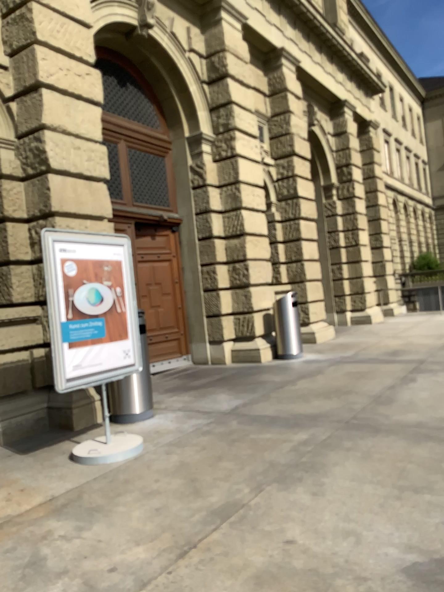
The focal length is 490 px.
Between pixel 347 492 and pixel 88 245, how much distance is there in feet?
9.95

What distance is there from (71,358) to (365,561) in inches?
113

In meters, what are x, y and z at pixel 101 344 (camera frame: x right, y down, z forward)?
(-1.13, 0.52, 4.62)

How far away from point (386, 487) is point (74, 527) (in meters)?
1.99

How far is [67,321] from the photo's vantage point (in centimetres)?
432

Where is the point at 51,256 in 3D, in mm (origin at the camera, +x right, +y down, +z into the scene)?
(-1464, -283, 4184)

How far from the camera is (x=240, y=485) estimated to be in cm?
340

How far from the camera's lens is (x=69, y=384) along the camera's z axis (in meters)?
4.28

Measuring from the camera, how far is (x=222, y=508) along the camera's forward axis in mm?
3074

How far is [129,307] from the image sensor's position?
4949 mm

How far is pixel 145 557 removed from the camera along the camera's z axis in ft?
8.52

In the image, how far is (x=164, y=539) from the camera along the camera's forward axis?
2.77m

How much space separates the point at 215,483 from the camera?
350 cm

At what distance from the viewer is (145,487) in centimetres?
356

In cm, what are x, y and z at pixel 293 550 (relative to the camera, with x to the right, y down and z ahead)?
(38, 136, 253)
